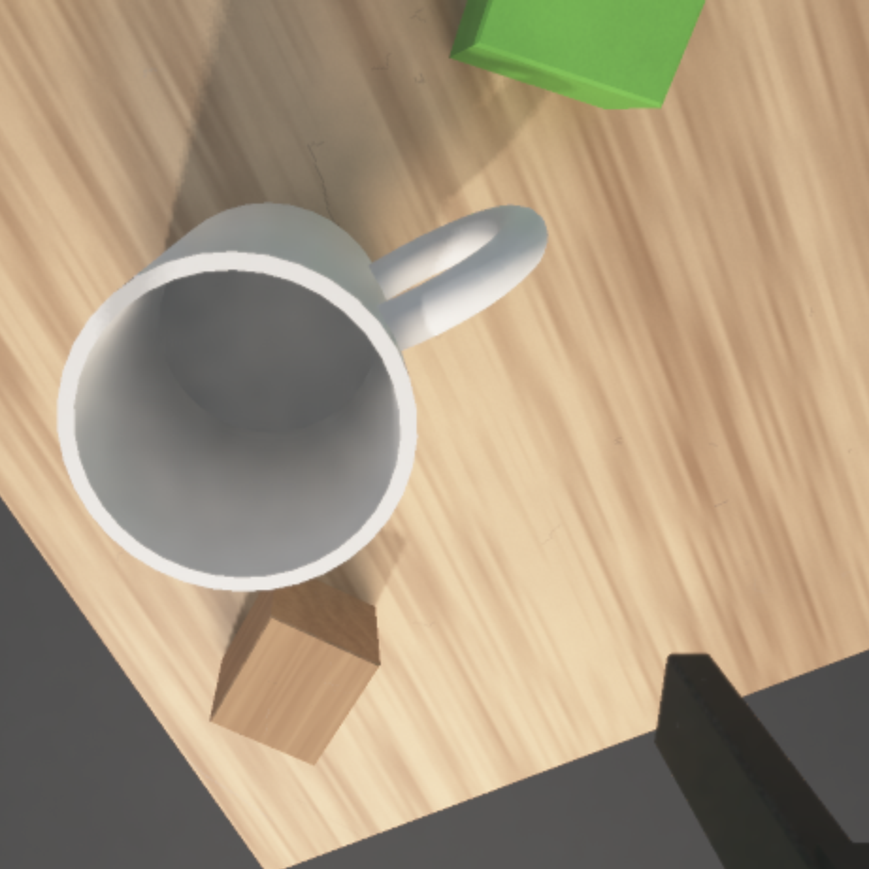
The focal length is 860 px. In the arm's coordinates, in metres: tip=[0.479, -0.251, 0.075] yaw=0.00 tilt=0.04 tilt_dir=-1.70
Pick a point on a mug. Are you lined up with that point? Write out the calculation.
Mug: pixel (268, 387)
Where the gripper would land: (329, 404)
Offset right in the image ≈ -0.017 m
Offset up in the image ≈ 0.005 m
Image right, in the arm's axes = (cos(yaw), sin(yaw)) = (cos(0.00), sin(0.00)) = (1.000, 0.000)
Image up, in the arm's axes = (-sin(yaw), cos(yaw)) = (0.000, 1.000)
Move = offset right × image right + offset up × image up = -0.017 × (1.000, 0.000) + 0.005 × (0.000, 1.000) = (-0.017, 0.005) m
Target = tip + move = (0.479, -0.251) + (-0.017, 0.005) = (0.462, -0.246) m
Distance to move = √((-0.017)² + 0.005²) = 0.018 m
Lined up (within 0.02 m)? 0.018 < 0.02, so yes
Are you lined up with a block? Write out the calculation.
Block: pixel (296, 668)
Where the gripper would land: (329, 404)
Offset right in the image ≈ -0.009 m
Offset up in the image ≈ -0.069 m
Image right, in the arm's axes = (cos(yaw), sin(yaw)) = (cos(0.00), sin(0.00)) = (1.000, 0.000)
Image up, in the arm's axes = (-sin(yaw), cos(yaw)) = (0.000, 1.000)
Move = offset right × image right + offset up × image up = -0.009 × (1.000, 0.000) + (-0.069) × (0.000, 1.000) = (-0.009, -0.069) m
Target = tip + move = (0.479, -0.251) + (-0.009, -0.069) = (0.470, -0.320) m
Distance to move = √((-0.009)² + (-0.069)²) = 0.070 m
Lined up (within 0.02 m)? 0.070 ≥ 0.02, so no
